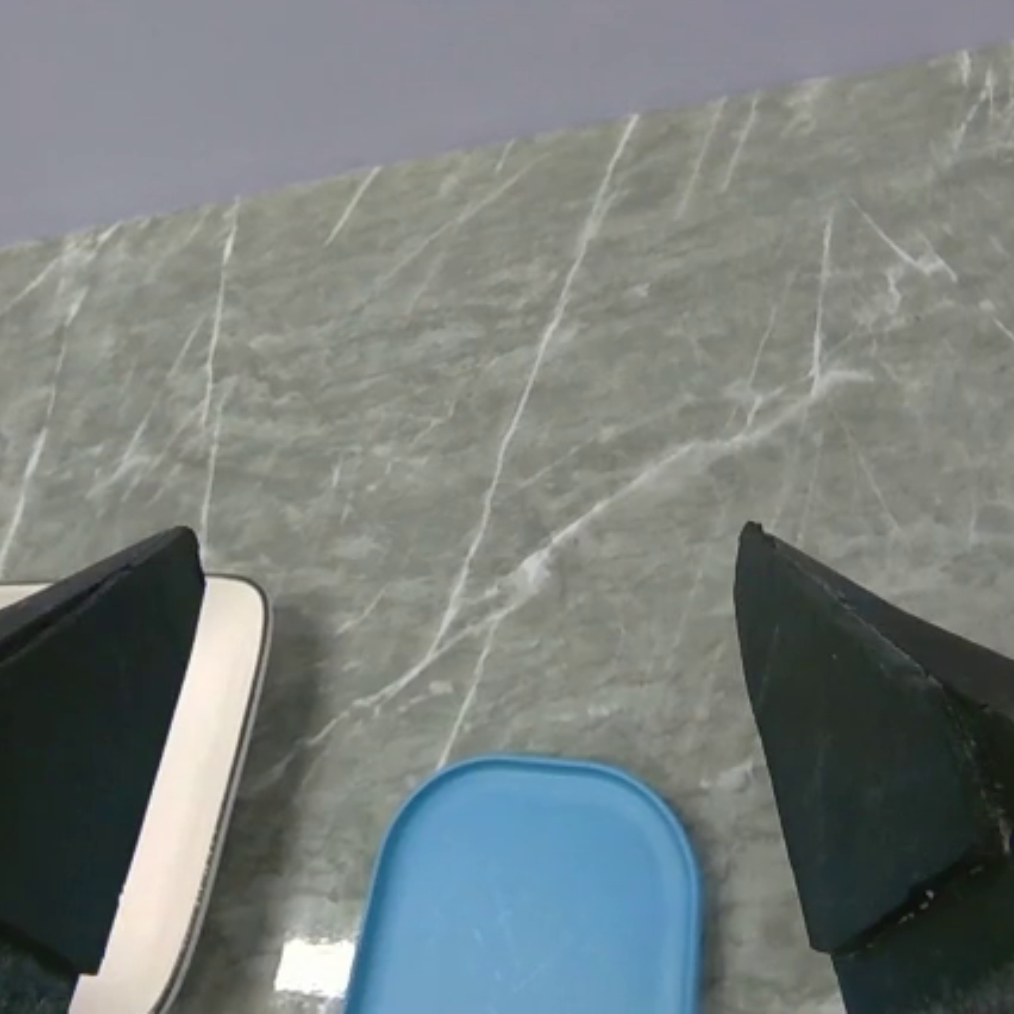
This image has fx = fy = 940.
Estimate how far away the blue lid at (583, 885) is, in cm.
29.4
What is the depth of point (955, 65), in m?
0.450
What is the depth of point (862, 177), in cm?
42.4
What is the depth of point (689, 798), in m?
0.290
